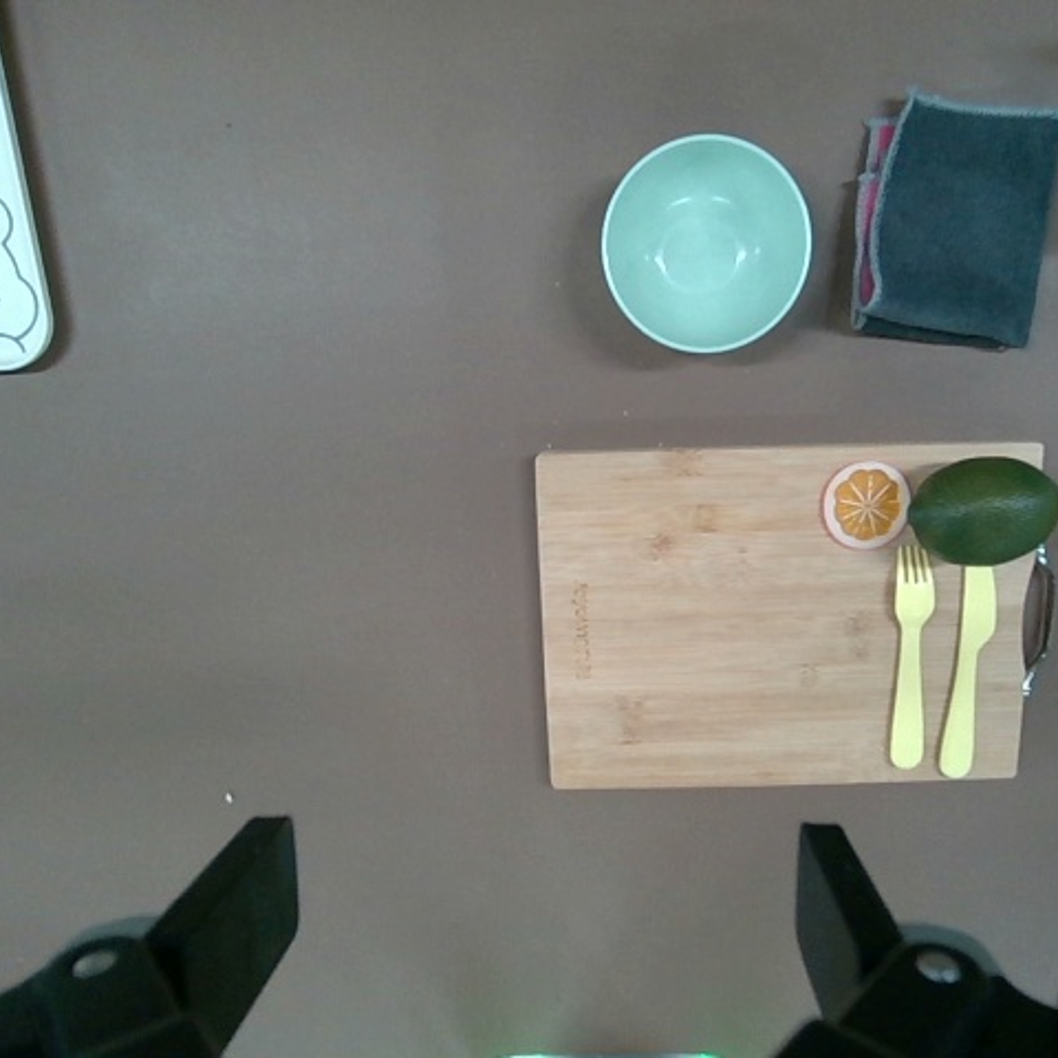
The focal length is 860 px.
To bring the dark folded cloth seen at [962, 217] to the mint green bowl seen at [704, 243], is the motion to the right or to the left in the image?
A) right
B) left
B)
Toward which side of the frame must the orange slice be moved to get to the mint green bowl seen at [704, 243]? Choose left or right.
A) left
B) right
A)
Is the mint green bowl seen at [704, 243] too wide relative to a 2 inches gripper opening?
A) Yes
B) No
A)
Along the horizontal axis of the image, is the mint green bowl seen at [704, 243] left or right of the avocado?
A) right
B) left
B)
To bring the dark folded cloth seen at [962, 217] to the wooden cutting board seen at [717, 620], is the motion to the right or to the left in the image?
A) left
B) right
A)
